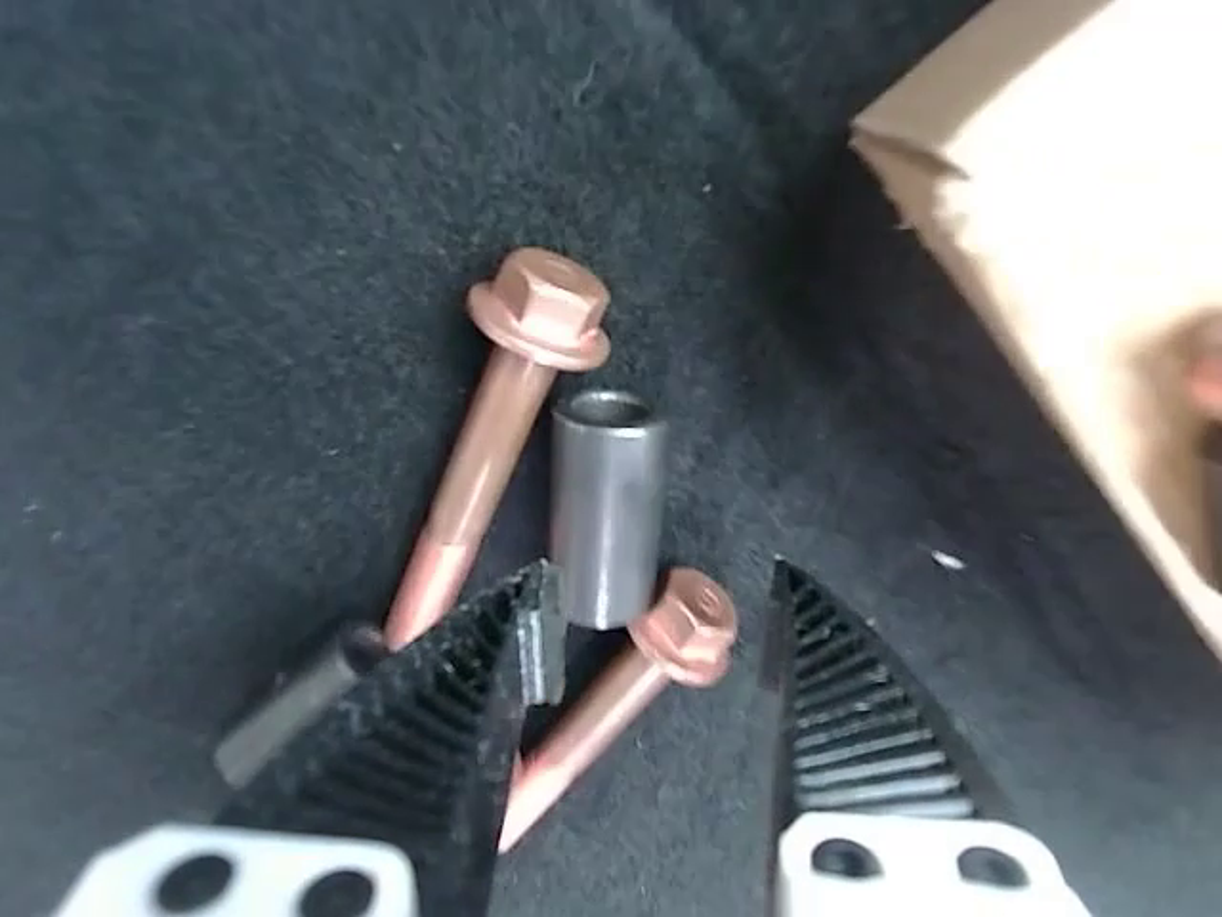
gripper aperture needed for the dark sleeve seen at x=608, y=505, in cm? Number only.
1.9
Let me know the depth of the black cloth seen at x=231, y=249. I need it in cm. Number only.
13.8
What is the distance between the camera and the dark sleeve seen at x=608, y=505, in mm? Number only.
139
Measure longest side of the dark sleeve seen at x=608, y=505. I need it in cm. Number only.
4.0
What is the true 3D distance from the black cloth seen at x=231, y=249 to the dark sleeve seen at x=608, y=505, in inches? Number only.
2.8
